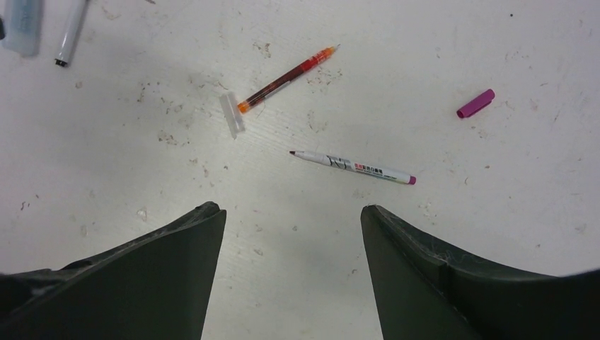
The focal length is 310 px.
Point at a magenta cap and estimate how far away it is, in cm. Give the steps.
Position in the image: (475, 103)
Endpoints: (458, 117), (494, 92)
Size in the image = √((494 − 458)² + (117 − 92)²) = 44 px
Physical size ≈ 4.6 cm
Distance from the camera = focal length × physical size / size in the image = 310 × 4.6 / 44 = 32.4 cm
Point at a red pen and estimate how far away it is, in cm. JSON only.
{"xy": [286, 78], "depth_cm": 31.0}
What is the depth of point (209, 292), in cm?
12.6
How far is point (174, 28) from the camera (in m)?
0.309
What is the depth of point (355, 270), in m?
0.323
